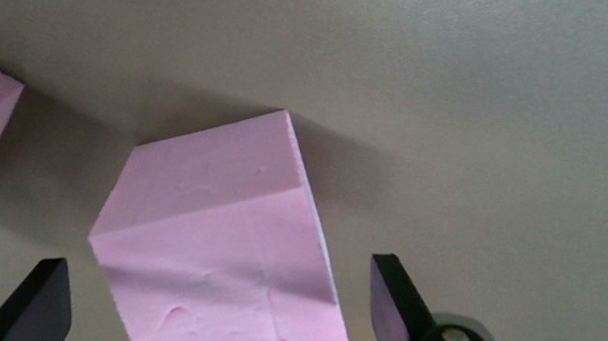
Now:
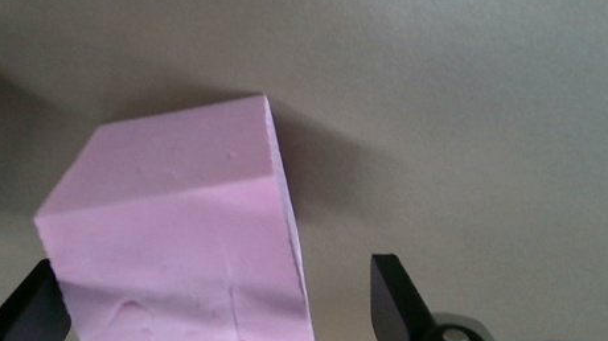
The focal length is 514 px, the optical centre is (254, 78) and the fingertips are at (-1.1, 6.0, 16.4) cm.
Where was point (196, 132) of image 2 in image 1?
[229, 148]
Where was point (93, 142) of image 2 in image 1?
[131, 164]
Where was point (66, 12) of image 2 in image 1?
[117, 39]
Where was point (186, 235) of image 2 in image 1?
[228, 245]
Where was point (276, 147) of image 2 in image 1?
[300, 158]
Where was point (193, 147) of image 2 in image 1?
[228, 163]
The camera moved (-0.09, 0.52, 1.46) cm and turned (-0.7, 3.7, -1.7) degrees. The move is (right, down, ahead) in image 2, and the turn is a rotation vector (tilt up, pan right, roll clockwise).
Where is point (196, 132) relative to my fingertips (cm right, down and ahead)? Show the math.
Same point in image 1: (229, 148)
Lens distortion: small
Without the rotation = (229, 148) rotated by (0.7, -3.7, 1.7) degrees = (194, 141)
Disparity in y = 141 - 132 = 9 px, too small to triangulate
Depth by eye: about 15.7 cm
Right of the camera = (x - centre x) * depth / focal length = (196 - 254) * 15.7 / 514 = -1.8 cm
Down from the camera = (y - centre y) * depth / focal length = (132 - 78) * 15.7 / 514 = 1.6 cm
From the fingertips = (right, down, depth) - fingertips = (-1.8, 1.6, 15.7) - (-1.1, 6.0, 16.4) = (-0.7, -4.4, -0.7) cm
Between the fingers? no
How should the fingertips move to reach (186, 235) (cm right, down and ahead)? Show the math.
Same point in image 1: (228, 245)
Lens distortion: small
Without the rotation = (228, 245) rotated by (0.7, -3.7, 1.7) degrees = (190, 238)
Disparity in x = 190 - 186 = 4 px, too small to triangulate
Depth by eye: about 12.7 cm
Right of the camera = (x - centre x) * depth / focal length = (186 - 254) * 12.7 / 514 = -1.7 cm
Down from the camera = (y - centre y) * depth / focal length = (235 - 78) * 12.7 / 514 = 3.9 cm
From the fingertips = (right, down, depth) - fingertips = (-1.7, 3.9, 12.7) - (-1.1, 6.0, 16.4) = (-0.6, -2.1, -3.7) cm
Between the fingers? no
